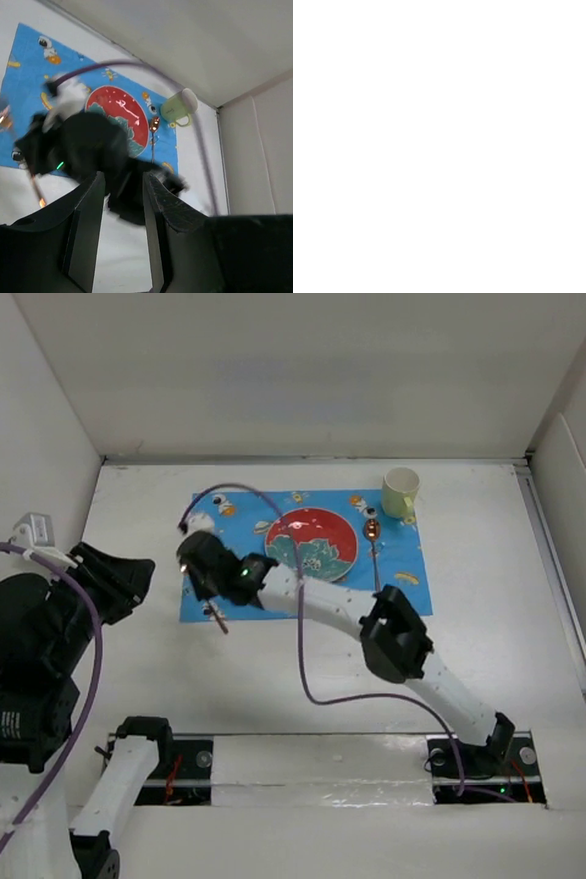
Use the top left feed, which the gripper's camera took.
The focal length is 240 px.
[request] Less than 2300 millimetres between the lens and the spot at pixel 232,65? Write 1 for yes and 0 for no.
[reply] 1
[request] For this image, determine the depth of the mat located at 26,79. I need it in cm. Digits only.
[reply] 52.8
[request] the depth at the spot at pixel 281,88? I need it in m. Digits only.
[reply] 0.977
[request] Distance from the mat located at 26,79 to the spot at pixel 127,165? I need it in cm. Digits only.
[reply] 37.2
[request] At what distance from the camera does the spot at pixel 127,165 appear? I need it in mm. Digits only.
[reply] 317
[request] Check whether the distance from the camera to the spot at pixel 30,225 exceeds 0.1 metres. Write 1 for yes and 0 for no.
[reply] 0
